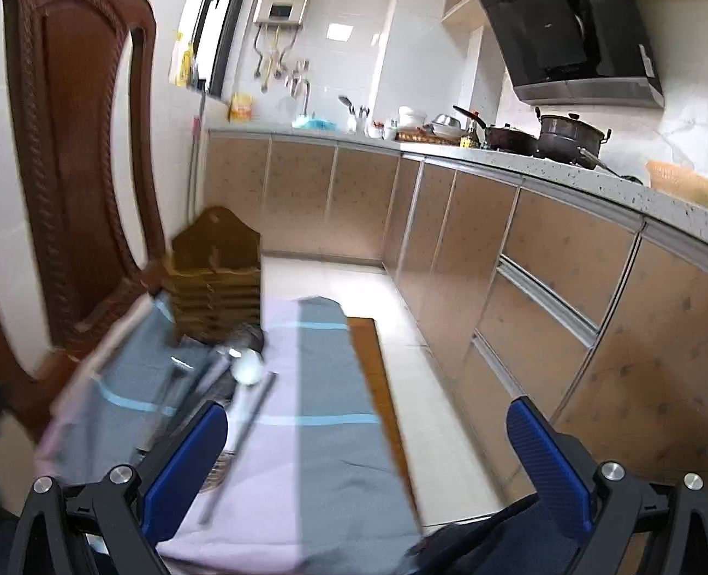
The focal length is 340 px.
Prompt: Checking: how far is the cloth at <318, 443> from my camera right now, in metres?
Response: 0.334 metres

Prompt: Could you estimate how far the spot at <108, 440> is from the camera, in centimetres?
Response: 26.9 centimetres

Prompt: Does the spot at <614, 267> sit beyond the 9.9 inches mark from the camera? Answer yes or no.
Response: yes

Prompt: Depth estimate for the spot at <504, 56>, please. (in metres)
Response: 1.279 metres

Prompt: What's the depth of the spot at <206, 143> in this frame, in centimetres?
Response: 161.9 centimetres

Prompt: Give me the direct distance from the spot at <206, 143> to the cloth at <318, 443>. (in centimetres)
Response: 179.0 centimetres

